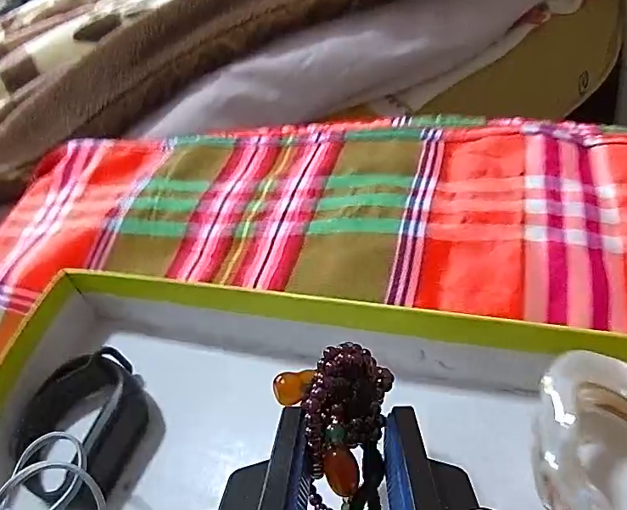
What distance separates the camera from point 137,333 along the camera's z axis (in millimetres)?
215

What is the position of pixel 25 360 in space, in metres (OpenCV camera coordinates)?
(-0.122, 0.042, 0.194)

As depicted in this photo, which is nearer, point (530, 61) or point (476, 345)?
point (476, 345)

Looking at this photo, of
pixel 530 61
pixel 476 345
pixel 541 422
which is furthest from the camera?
pixel 530 61

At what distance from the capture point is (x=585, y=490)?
10.0 cm

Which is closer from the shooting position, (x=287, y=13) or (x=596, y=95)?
(x=287, y=13)

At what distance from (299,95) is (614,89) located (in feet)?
1.87

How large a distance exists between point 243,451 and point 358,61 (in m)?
0.39

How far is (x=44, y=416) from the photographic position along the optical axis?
0.612 feet

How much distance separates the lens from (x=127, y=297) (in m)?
0.20

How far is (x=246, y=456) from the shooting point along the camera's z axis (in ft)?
0.54

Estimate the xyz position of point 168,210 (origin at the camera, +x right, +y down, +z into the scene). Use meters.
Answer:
(-0.075, -0.023, 0.264)

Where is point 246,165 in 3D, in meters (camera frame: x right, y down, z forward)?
(-0.037, -0.049, 0.282)

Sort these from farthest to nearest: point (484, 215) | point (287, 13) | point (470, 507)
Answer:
point (287, 13) → point (484, 215) → point (470, 507)

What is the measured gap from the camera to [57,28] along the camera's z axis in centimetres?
72.9

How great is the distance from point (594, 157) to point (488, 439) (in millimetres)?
149

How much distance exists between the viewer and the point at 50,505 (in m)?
0.17

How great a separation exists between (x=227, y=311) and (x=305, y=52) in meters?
0.33

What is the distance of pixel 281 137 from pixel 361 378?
0.657 ft

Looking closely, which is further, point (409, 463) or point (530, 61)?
point (530, 61)

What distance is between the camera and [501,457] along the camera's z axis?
0.471 ft

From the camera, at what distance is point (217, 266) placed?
0.23 meters

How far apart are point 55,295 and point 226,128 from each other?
267mm
